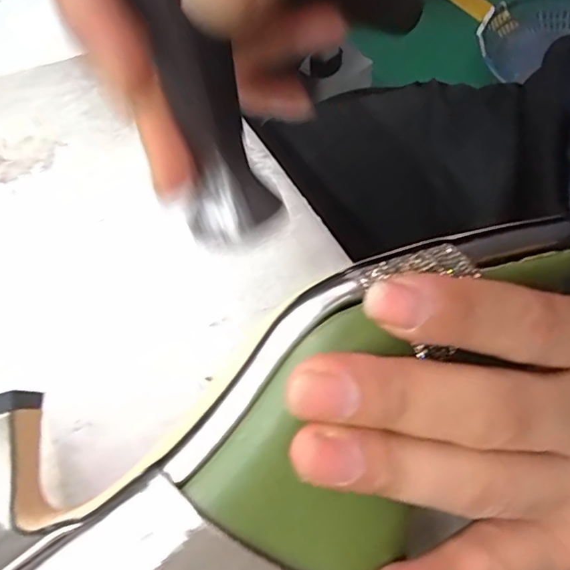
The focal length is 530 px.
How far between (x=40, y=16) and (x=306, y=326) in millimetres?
402

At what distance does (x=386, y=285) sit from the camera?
0.462 feet

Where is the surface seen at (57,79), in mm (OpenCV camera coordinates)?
(-146, -132, 317)

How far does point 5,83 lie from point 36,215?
0.364 ft

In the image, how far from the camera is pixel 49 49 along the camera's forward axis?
0.435 m

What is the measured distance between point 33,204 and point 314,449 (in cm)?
21.5

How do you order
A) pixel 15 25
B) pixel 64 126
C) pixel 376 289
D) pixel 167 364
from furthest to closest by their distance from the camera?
pixel 15 25, pixel 64 126, pixel 167 364, pixel 376 289

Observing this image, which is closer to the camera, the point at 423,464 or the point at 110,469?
the point at 423,464

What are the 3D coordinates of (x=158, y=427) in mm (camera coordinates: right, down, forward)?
(-51, 55, 221)

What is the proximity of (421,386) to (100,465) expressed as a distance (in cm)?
13.5

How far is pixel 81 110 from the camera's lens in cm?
30.2

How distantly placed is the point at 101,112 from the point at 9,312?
13.2 cm

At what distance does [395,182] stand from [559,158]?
0.420ft

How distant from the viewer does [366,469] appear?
0.141 m

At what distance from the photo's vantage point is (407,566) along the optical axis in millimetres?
156

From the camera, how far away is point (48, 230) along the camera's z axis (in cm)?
26.9

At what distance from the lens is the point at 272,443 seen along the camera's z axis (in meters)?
0.151

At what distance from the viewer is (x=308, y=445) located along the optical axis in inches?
5.37

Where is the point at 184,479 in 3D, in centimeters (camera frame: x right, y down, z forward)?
(-2.8, 5.1, 15.3)

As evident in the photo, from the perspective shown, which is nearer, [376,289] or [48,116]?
[376,289]

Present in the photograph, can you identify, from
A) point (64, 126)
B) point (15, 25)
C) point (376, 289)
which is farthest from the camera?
point (15, 25)

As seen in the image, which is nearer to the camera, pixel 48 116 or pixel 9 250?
pixel 9 250

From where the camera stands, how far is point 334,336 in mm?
153
